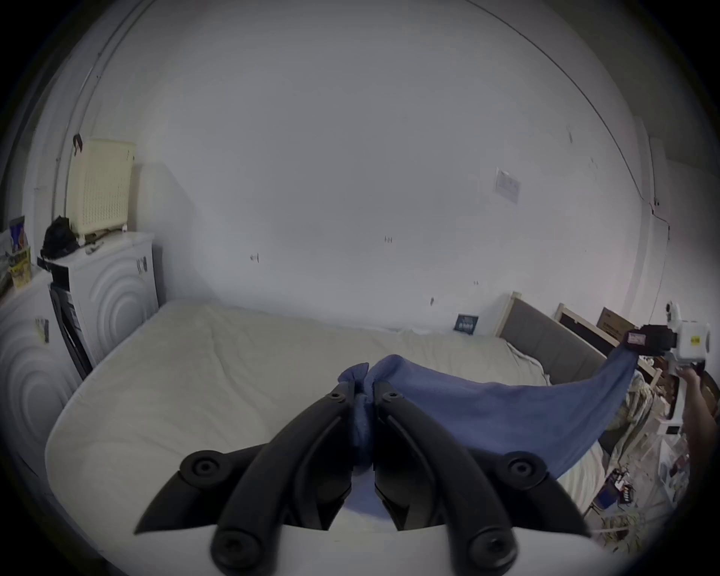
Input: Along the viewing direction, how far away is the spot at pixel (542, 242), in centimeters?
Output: 115.5cm
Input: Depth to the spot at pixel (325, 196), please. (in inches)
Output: 36.6in
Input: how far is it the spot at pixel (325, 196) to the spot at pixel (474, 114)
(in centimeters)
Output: 98.2cm
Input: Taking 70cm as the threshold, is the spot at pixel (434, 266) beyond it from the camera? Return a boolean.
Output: True
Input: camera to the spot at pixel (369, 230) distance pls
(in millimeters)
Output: 1012mm
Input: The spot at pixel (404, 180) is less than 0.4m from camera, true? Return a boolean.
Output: False
